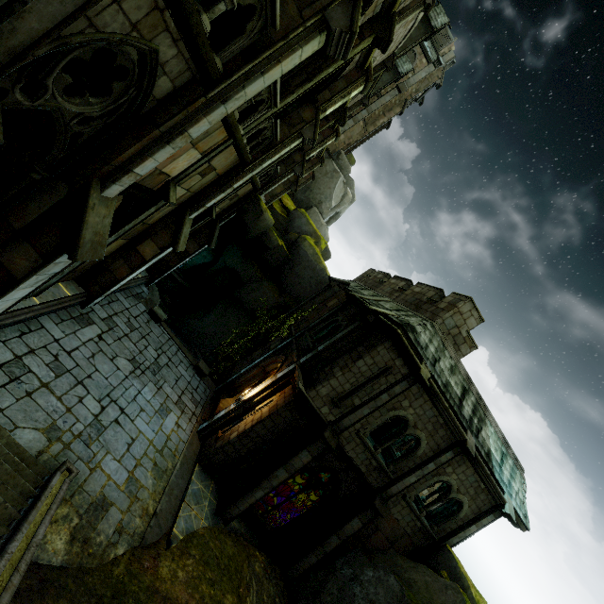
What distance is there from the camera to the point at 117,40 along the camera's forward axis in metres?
3.85

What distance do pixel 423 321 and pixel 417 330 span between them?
94 centimetres

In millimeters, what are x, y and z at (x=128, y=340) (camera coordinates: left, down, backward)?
(7723, 1705, -13469)

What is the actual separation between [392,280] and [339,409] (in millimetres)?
11495

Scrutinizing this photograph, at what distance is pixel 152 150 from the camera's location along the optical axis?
19.2ft

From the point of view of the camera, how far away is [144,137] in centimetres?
552

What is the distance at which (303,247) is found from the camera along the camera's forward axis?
24031 mm

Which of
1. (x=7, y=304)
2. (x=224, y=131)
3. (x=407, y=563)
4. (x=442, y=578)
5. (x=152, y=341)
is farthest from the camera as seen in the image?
(x=152, y=341)

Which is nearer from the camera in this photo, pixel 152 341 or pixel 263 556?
pixel 263 556

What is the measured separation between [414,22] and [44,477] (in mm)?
28056

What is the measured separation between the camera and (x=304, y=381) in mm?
12617

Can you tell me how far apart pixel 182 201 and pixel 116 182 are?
5.67m

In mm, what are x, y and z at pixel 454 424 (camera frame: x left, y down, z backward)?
(-6068, 4866, -12023)

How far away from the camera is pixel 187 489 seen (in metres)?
11.0

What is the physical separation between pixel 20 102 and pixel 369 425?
1270 cm

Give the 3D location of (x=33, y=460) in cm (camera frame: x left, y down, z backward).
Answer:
(658, 387, -740)

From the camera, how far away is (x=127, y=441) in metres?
10.2

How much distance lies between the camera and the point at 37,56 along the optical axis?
11.3 ft

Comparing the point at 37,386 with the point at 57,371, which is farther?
the point at 57,371

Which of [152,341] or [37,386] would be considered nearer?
[37,386]

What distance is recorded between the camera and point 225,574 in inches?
375

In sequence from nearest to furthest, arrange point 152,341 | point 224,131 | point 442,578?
point 224,131, point 442,578, point 152,341

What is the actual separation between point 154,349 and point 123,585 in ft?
30.3
